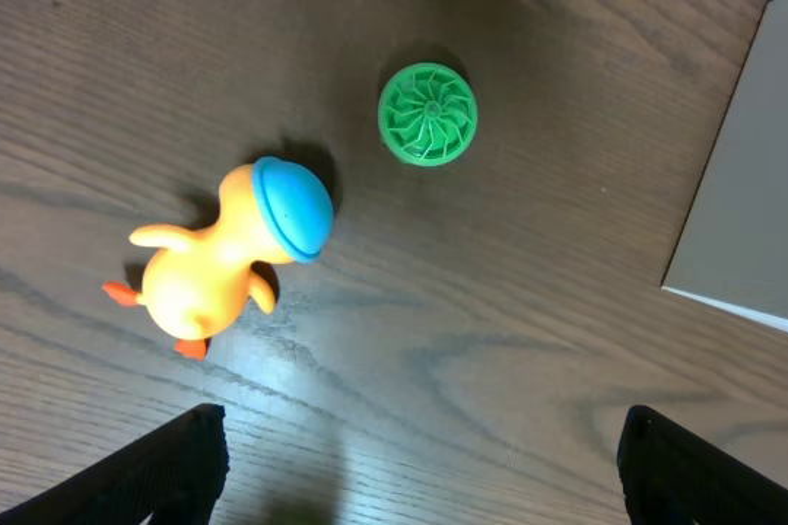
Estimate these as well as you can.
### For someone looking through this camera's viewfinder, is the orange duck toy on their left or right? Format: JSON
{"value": "left"}

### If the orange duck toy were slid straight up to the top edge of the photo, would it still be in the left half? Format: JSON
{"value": "yes"}

